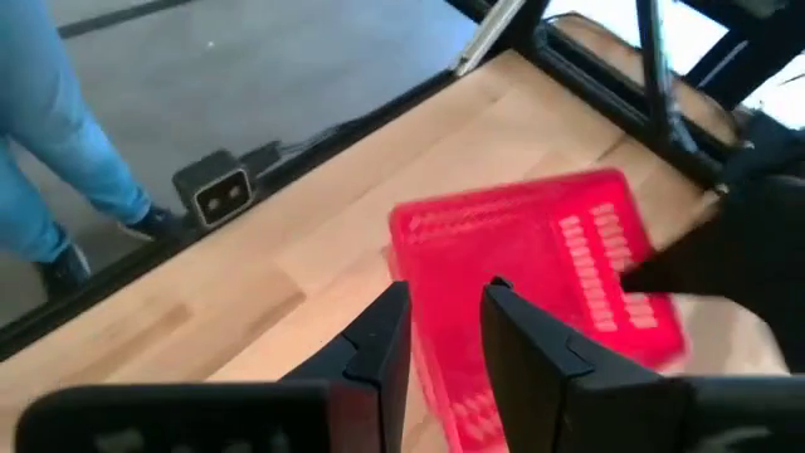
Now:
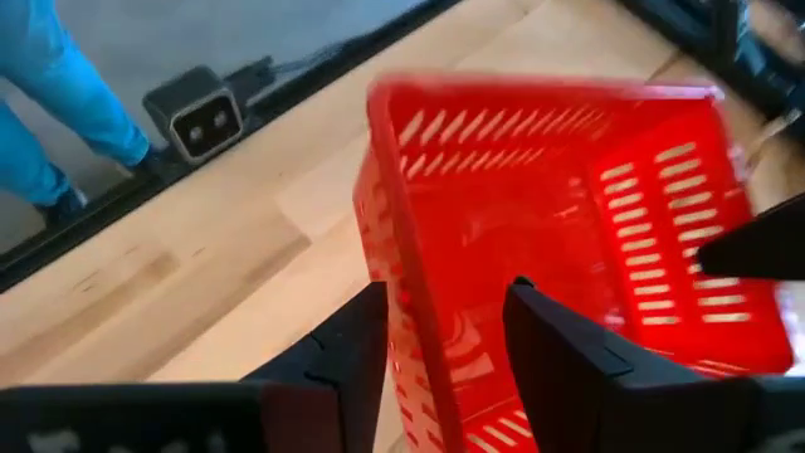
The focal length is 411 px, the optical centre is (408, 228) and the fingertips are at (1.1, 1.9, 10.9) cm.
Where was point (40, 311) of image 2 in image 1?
[64, 359]
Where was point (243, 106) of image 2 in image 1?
[253, 180]
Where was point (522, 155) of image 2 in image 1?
[491, 220]
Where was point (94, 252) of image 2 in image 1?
[116, 305]
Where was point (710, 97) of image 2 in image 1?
[620, 176]
